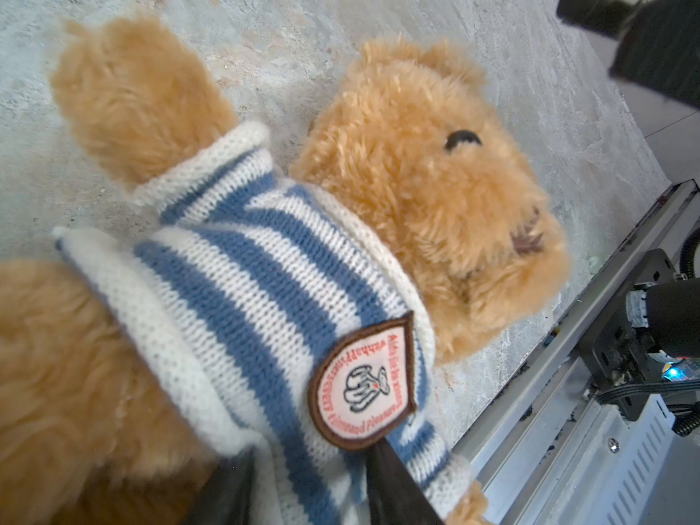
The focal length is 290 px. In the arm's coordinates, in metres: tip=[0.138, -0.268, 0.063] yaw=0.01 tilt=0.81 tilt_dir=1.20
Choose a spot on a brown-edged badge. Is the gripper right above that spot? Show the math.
Brown-edged badge: pixel (362, 386)
Spot straight below the gripper: (305, 449)
Error right in the image ≈ 0.007 m
Error up in the image ≈ 0.019 m
Image right, in the arm's axes = (cos(yaw), sin(yaw)) = (cos(0.01), sin(0.01)) = (1.000, 0.010)
Image up, in the arm's axes = (-sin(yaw), cos(yaw)) = (-0.010, 1.000)
Move = error right × image right + error up × image up = 0.007 × (1.000, 0.010) + 0.019 × (-0.010, 1.000) = (0.007, 0.019) m
Target = tip + move = (0.138, -0.268) + (0.007, 0.019) = (0.145, -0.249) m
Length of the move = √(0.007² + 0.019²) = 0.02025 m
Lined up (within 0.02 m)? 0.02025 ≥ 0.02, so no
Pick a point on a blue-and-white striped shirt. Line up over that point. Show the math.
Blue-and-white striped shirt: pixel (243, 295)
Spot straight below the gripper: (305, 449)
Error right in the image ≈ -0.027 m
Error up in the image ≈ 0.040 m
Image right, in the arm's axes = (cos(yaw), sin(yaw)) = (cos(0.01), sin(0.01)) = (1.000, 0.010)
Image up, in the arm's axes = (-sin(yaw), cos(yaw)) = (-0.010, 1.000)
Move = error right × image right + error up × image up = -0.027 × (1.000, 0.010) + 0.040 × (-0.010, 1.000) = (-0.027, 0.040) m
Target = tip + move = (0.138, -0.268) + (-0.027, 0.040) = (0.111, -0.228) m
Length of the move = √((-0.027)² + 0.040²) = 0.048 m
Lined up before the move (within 0.02 m)? 0.048 ≥ 0.02, so no
